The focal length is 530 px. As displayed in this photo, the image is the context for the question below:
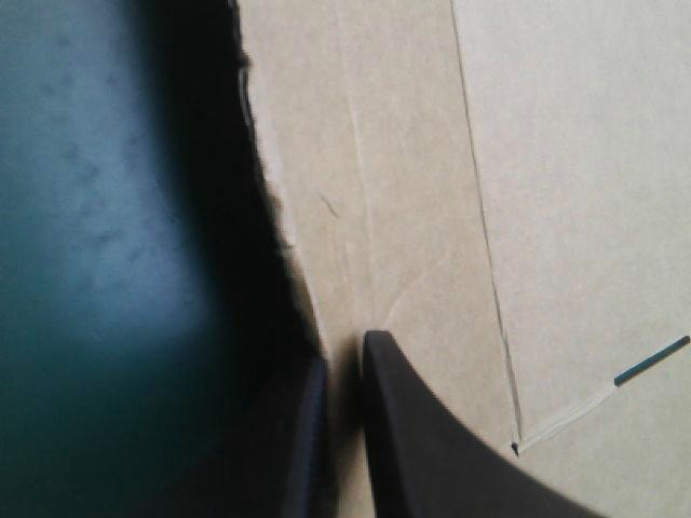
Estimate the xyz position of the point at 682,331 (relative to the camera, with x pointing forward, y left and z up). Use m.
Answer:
(0.254, -0.161, -0.047)

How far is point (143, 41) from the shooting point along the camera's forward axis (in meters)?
0.108

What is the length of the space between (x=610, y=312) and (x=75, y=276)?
0.676ft

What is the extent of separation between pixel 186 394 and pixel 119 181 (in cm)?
4.4

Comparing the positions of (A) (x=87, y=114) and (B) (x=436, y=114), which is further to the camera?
(B) (x=436, y=114)

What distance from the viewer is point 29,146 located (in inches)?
3.69

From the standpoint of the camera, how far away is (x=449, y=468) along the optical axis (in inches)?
2.68

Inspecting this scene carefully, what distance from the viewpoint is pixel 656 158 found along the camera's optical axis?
0.787 feet

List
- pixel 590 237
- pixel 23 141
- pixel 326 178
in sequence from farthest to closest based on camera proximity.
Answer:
pixel 590 237 → pixel 326 178 → pixel 23 141

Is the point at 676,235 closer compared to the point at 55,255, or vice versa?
the point at 55,255

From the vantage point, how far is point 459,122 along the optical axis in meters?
0.174

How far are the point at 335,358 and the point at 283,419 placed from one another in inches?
2.01

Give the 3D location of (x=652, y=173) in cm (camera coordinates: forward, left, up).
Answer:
(23.8, -13.7, 2.6)

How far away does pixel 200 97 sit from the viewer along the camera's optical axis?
119mm

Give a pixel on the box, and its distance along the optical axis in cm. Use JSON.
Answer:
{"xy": [539, 162], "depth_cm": 19.7}

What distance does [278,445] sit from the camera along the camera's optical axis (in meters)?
0.075

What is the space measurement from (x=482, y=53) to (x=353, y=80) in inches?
2.23

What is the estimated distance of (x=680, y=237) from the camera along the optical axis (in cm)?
25.1
